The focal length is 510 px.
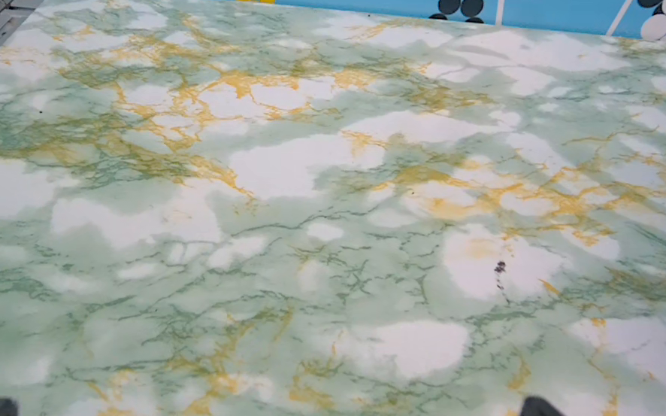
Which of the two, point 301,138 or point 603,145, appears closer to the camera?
point 301,138

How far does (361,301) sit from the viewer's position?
23.8 centimetres

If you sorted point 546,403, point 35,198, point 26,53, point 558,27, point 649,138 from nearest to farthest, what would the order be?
1. point 546,403
2. point 35,198
3. point 26,53
4. point 649,138
5. point 558,27

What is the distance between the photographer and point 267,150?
0.959 feet

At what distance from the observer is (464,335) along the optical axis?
0.236m

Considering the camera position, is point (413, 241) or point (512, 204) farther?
point (512, 204)

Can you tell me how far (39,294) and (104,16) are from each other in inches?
9.74

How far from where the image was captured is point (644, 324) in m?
0.255

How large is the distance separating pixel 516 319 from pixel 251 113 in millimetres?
178

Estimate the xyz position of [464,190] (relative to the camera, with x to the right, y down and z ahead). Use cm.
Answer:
(7.0, -1.1, 29.6)

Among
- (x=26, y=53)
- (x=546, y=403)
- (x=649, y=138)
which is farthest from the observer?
(x=649, y=138)

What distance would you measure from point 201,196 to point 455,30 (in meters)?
0.272

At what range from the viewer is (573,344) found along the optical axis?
0.242 metres

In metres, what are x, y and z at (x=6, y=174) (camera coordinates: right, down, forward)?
(-0.176, -0.016, 0.249)

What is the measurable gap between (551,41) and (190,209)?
0.334m

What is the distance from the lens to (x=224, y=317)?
0.220m

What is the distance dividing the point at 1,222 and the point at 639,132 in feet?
1.266

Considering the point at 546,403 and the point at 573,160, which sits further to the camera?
the point at 573,160

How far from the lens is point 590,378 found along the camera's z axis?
0.764ft

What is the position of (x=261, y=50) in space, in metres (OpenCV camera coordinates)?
(-0.055, -0.113, 0.367)

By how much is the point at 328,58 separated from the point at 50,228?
224mm

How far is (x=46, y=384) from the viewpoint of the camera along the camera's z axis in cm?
18.9

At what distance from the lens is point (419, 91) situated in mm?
357
